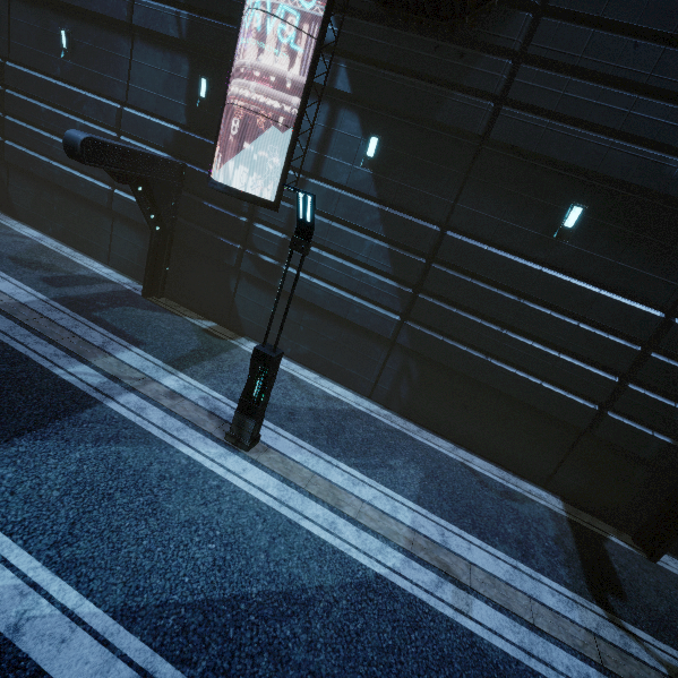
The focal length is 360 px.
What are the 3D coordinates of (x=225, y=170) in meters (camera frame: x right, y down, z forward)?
(-3.70, -5.52, 12.06)

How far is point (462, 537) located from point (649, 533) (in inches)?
240

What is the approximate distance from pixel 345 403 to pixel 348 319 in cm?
270

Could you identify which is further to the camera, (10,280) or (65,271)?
(65,271)

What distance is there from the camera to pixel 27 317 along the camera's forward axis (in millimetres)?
10027

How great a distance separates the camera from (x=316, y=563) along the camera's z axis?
6.32m

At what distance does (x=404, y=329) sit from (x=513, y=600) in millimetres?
6983

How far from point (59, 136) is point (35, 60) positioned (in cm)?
266

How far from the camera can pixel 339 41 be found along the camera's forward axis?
9.98 m

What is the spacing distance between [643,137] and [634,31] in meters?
2.22

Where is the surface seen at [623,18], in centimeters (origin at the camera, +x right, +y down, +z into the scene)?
(621, -698, 788)

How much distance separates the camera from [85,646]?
4378 mm

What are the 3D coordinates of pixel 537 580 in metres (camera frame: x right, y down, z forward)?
(4.26, 5.19, 7.62)

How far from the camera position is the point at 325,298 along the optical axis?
11853 mm

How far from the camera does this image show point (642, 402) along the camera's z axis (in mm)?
9355

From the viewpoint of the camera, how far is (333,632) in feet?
17.7

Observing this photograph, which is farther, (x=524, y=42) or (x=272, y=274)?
(x=272, y=274)

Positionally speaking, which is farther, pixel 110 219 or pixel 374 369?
pixel 110 219

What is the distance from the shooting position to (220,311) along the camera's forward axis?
1371 cm

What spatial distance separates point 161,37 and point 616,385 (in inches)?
683

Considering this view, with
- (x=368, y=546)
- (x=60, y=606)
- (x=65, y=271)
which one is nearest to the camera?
(x=60, y=606)

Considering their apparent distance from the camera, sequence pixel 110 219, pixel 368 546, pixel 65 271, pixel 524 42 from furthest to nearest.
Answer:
pixel 110 219 > pixel 65 271 > pixel 524 42 > pixel 368 546

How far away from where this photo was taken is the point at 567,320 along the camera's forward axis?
954cm
